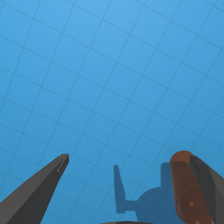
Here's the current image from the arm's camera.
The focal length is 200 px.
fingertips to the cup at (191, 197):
21.6 centimetres
